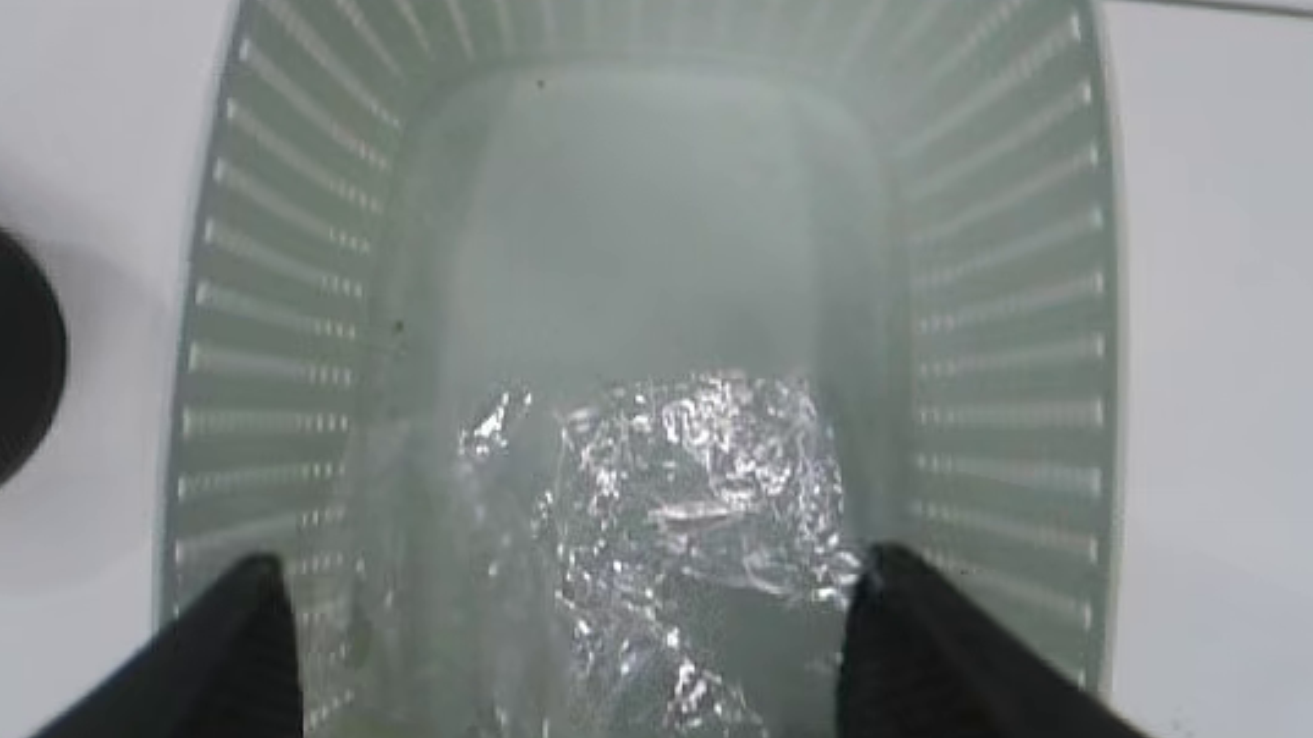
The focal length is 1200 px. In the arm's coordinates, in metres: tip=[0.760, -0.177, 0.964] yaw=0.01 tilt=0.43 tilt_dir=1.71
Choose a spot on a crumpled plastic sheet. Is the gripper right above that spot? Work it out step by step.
Crumpled plastic sheet: pixel (656, 529)
Spot straight below the gripper: (589, 439)
Gap right in the picture ≈ 0.016 m
Gap up in the picture ≈ -0.021 m
Picture right, in the arm's axes = (cos(yaw), sin(yaw)) = (cos(0.01), sin(0.01)) = (1.000, 0.010)
Picture up, in the arm's axes = (-sin(yaw), cos(yaw)) = (-0.010, 1.000)
Move = gap right · picture right + gap up · picture up = 0.016 · (1.000, 0.010) + (-0.021) · (-0.010, 1.000) = (0.016, -0.021) m
Target = tip + move = (0.760, -0.177) + (0.016, -0.021) = (0.776, -0.198) m
Distance to move = √(0.016² + (-0.021)²) = 0.026 m
Lined up (within 0.02 m)? 0.026 ≥ 0.02, so no
